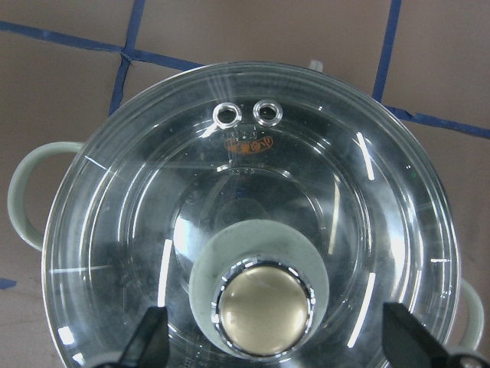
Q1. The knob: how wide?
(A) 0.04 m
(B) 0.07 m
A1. A

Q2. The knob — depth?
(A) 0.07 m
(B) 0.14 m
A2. B

